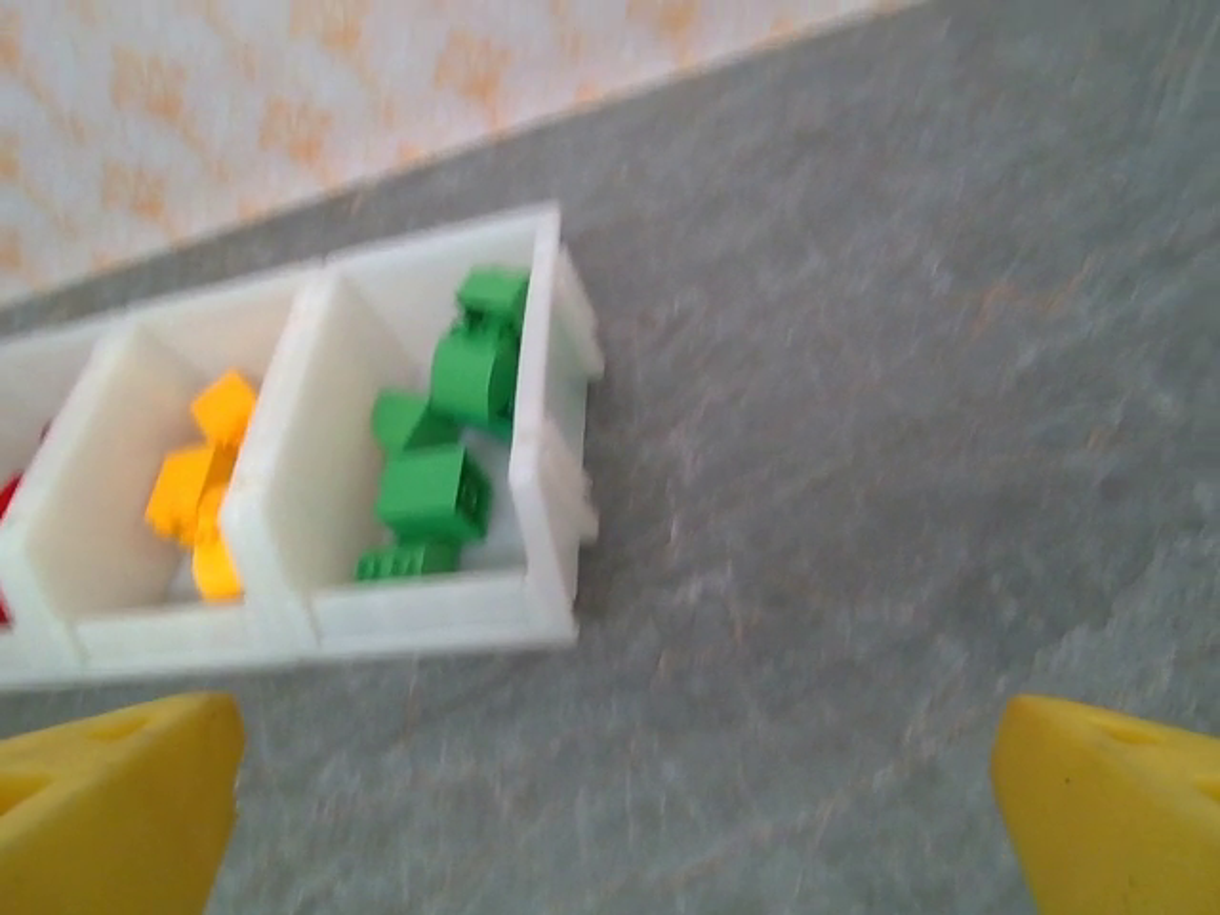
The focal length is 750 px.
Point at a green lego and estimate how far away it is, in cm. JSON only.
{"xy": [433, 494], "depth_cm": 31.3}
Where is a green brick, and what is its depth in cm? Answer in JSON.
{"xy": [422, 557], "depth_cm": 30.6}
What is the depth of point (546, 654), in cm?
29.9
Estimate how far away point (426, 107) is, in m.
0.535
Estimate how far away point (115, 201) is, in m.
0.575
